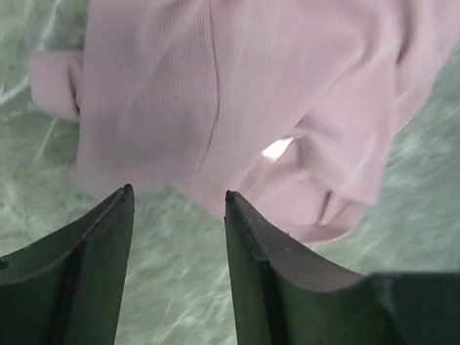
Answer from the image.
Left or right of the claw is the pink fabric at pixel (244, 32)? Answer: right
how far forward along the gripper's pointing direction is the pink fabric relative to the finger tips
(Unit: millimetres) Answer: 118
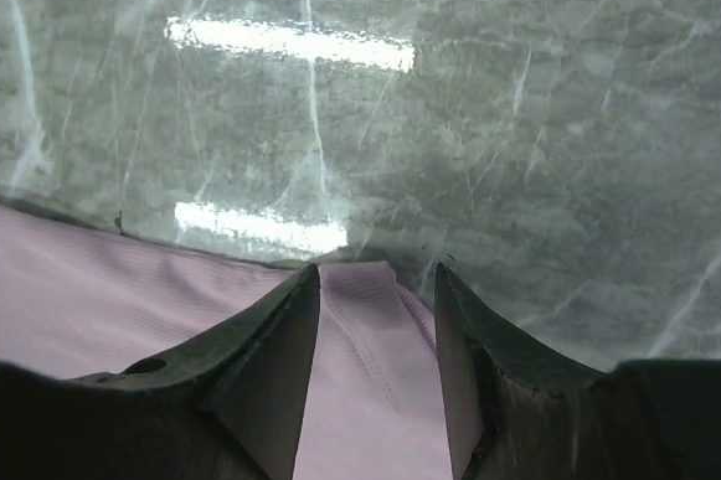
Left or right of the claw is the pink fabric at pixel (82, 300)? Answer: left
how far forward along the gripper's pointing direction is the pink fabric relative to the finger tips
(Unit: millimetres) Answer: 19
